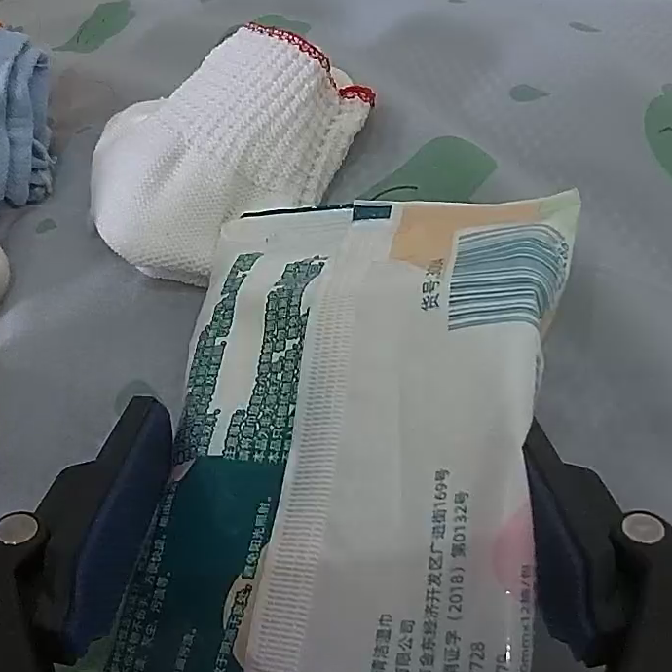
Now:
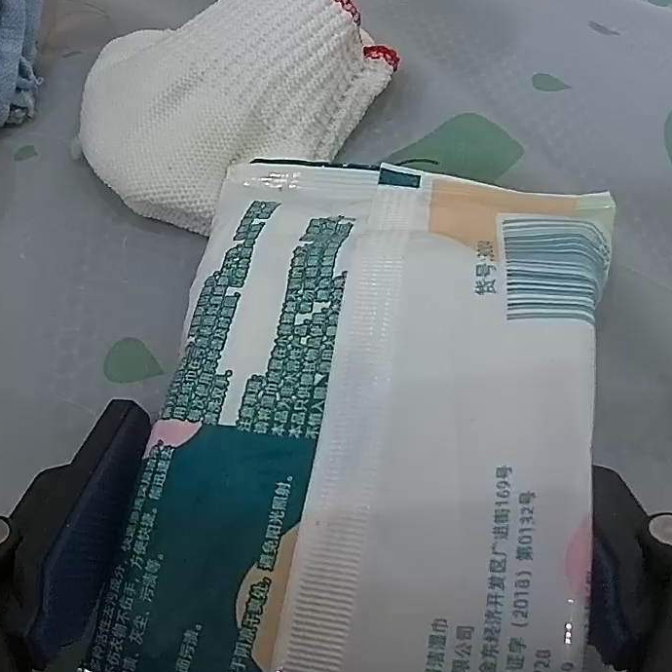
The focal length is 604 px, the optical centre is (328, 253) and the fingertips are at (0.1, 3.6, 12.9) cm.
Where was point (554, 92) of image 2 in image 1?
[532, 101]
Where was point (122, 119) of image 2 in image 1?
[124, 190]
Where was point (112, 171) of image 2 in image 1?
[119, 240]
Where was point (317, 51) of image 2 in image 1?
[289, 103]
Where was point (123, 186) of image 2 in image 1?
[129, 253]
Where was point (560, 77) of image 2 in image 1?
[539, 85]
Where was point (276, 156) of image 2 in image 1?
[262, 208]
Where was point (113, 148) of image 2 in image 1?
[119, 218]
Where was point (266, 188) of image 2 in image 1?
[252, 241]
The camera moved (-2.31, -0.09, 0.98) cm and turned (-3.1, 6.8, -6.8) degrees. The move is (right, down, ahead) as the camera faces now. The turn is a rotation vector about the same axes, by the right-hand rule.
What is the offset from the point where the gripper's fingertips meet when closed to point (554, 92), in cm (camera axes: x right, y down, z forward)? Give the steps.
Same point in image 1: (532, 101)
Lens distortion: large, but it has little effect on this depth
With the camera's turn undone = (532, 101) rotated by (3.1, -6.8, 6.8) degrees = (475, 92)
Disparity in x = 475 - 554 = -79 px
Pixels from centre = 475 - 328 = 147 px
Depth = (focal length * move right - pixels from centre * move ahead) / disparity = (604 * (-2.31) - 147 * 0.98) / (-79) = (-1395.24 - 144.06) / (-79) = -1539.3 / (-79) = 19.5 cm
Right of the camera ≈ 7.9 cm
Down from the camera ≈ -5.6 cm
From the fingertips = (right, down, depth) - fingertips = (7.9, -5.6, 19.5) - (0.1, 3.6, 12.9) = (7.8, -9.2, 6.6) cm
If I closed now, would that point be between the fingertips? no
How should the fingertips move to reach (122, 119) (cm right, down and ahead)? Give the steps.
Same point in image 1: (124, 190)
Lens distortion: large, but it has little effect on this depth
With the camera's turn undone = (124, 190) rotated by (3.1, -6.8, 6.8) degrees = (50, 123)
Disparity in x = 50 - 122 = -72 px
Pixels from centre = 50 - 328 = -278 px
Depth = (focal length * move right - pixels from centre * move ahead) / disparity = (604 * (-2.31) - (-278) * 0.98) / (-72) = (-1395.24 - (-272.44)) / (-72) = -1122.8 / (-72) = 15.6 cm
Right of the camera ≈ -5.7 cm
Down from the camera ≈ -3.7 cm
From the fingertips = (right, down, depth) - fingertips = (-5.7, -3.7, 15.6) - (0.1, 3.6, 12.9) = (-5.8, -7.3, 2.7) cm
If I closed now, would that point be between the fingertips? no
